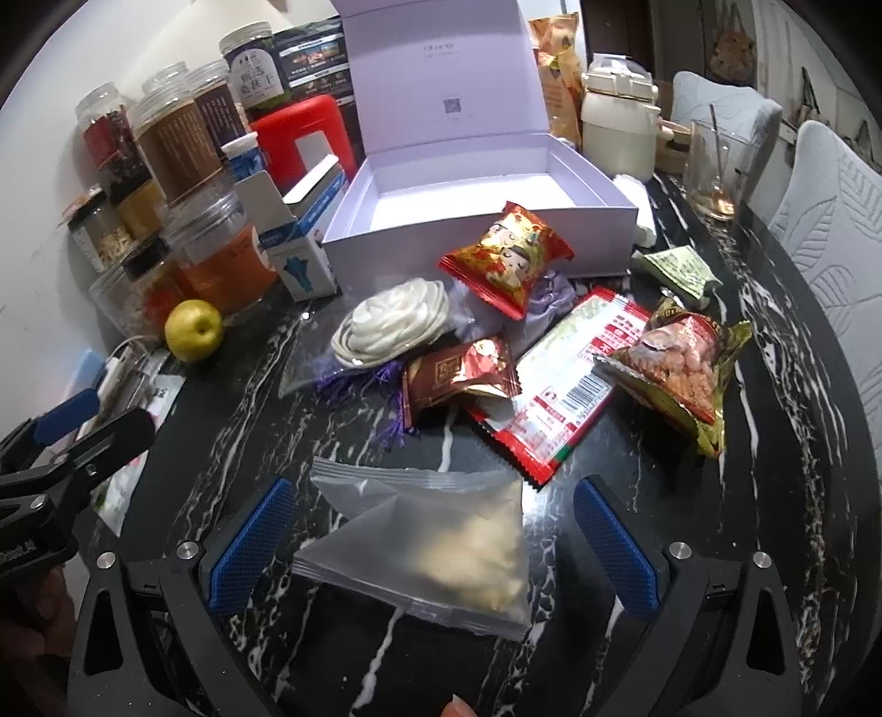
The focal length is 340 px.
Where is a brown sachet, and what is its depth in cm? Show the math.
Position in the image: (460, 380)
Edges: (404, 393), (513, 363)
Span in the image = sqrt((513 - 404)**2 + (393 - 363)**2) = 113 px
Physical span ~ 6.0 cm
Distance from the camera = focal length * physical span / span in the image = 340 * 6.0 / 113 = 18.1 cm
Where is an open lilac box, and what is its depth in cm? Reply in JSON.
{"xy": [404, 245], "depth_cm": 21.0}
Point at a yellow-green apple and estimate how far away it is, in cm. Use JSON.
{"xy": [194, 330], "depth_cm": 21.9}
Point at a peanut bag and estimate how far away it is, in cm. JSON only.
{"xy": [681, 370], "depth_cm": 12.3}
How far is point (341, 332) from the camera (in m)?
0.216
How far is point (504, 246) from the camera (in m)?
0.161
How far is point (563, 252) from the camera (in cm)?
17.6
